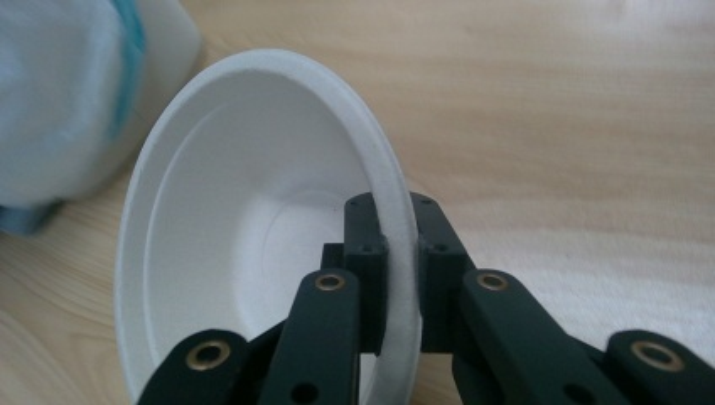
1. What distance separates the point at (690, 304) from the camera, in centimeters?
Somewhere near 11.6 centimeters.
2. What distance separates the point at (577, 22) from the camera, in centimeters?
Somewhere near 18.2 centimeters.
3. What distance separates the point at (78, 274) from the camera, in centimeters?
Somewhere near 22.6 centimeters.
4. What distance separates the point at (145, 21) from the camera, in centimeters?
Somewhere near 24.0 centimeters.
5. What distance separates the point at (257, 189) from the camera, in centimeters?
Somewhere near 19.0 centimeters.
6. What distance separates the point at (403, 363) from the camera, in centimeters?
Somewhere near 8.1 centimeters.
